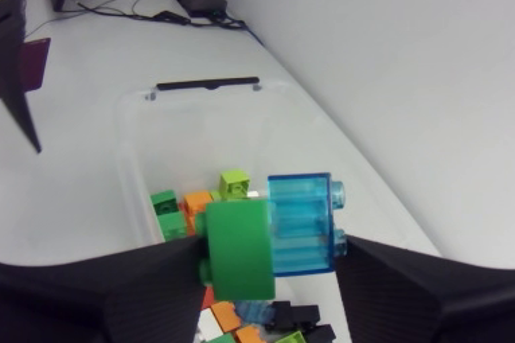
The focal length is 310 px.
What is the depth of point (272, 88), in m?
0.319
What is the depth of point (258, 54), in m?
0.756
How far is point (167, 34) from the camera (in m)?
0.717
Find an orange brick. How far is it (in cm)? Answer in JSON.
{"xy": [227, 318], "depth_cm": 27.2}
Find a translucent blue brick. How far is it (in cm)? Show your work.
Position in the image: (305, 197)
Edges: (305, 175), (311, 273)
Apparent size = √((311 - 305)² + (273 - 175)²) = 98 px
Real size ≈ 3.6 cm
Depth = focal length · real size / apparent size = 310 · 3.6 / 98 = 11.4 cm
